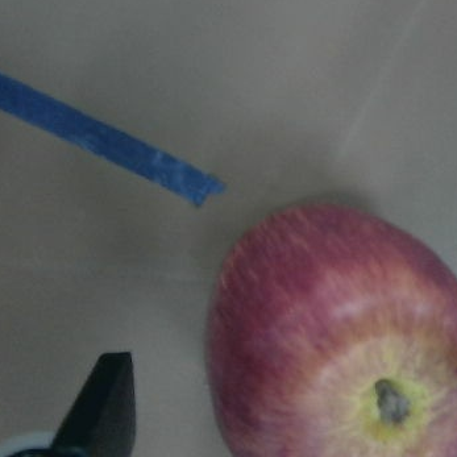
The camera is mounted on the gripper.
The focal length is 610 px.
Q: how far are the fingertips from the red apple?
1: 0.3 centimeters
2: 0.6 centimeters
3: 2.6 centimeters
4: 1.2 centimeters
3
